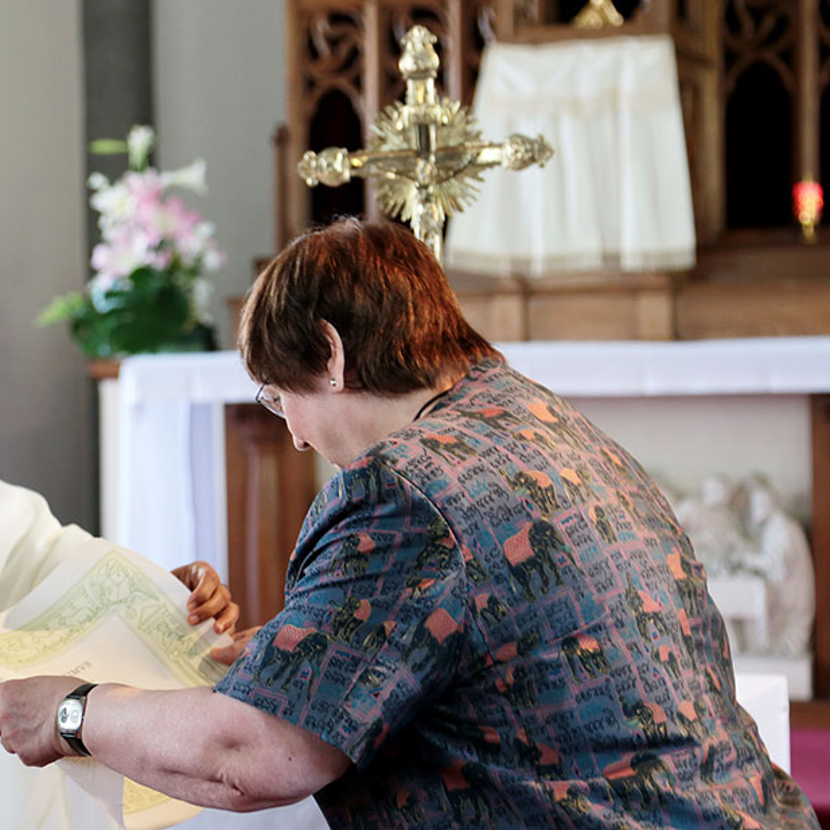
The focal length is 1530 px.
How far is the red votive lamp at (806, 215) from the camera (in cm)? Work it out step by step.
Edges: (806, 179), (811, 242)
Actual size ~ 24.5 cm
Apparent size = sqrt((811 - 806)**2 + (242 - 179)**2) = 63 px
Distance from the camera = focal length * actual size / apparent size = 1530 * 24.5 / 63 = 595.0 cm
